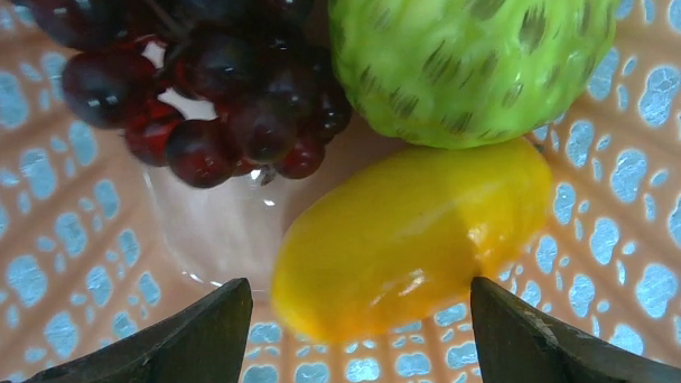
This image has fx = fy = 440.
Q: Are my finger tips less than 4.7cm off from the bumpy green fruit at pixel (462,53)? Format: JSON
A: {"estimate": false}
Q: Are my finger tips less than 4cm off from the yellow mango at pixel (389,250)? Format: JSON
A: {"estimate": true}
